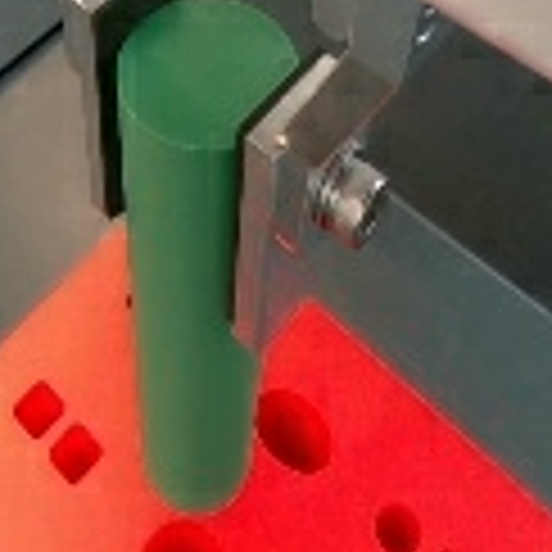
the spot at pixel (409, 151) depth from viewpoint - 16.7 in.
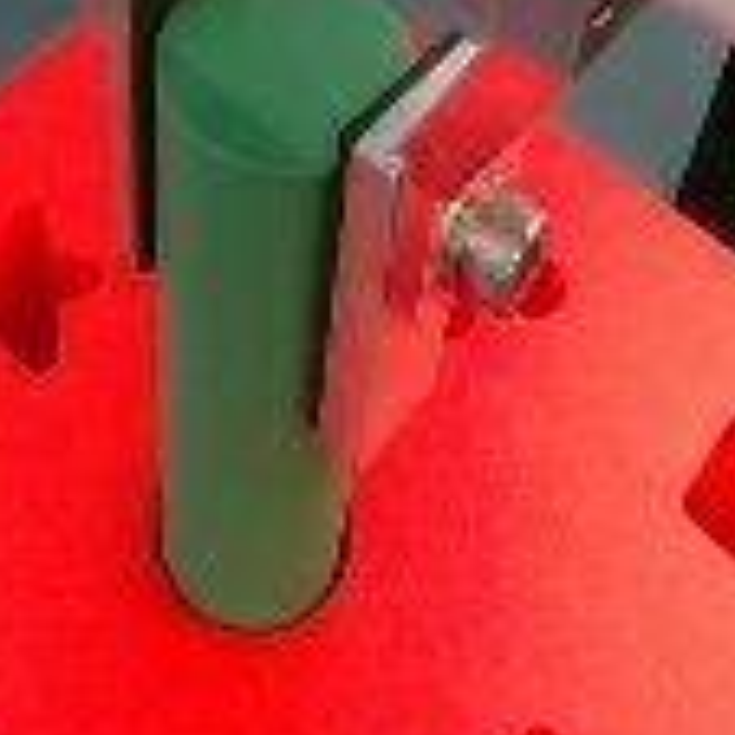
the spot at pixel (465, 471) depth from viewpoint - 7.6 in.
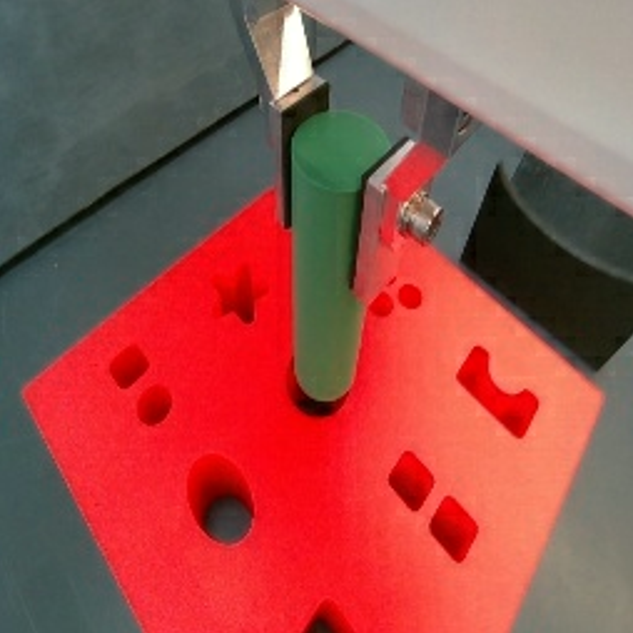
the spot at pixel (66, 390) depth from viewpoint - 7.9 in.
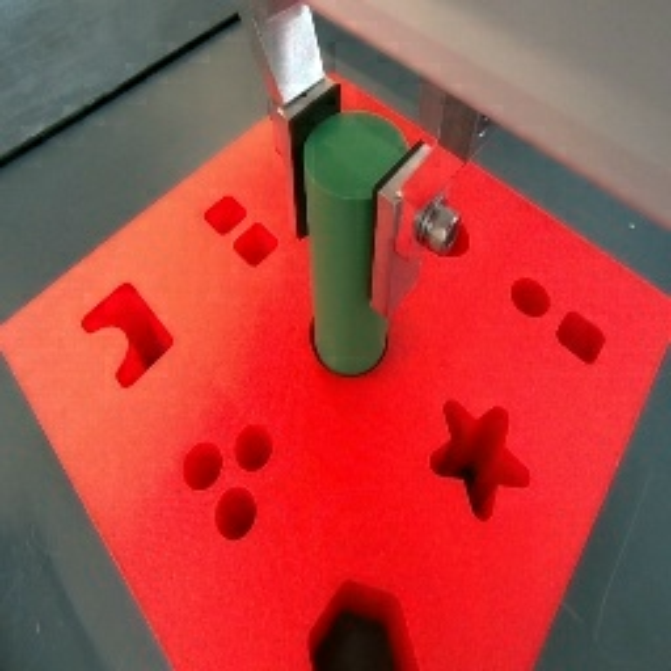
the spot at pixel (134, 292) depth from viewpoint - 7.7 in.
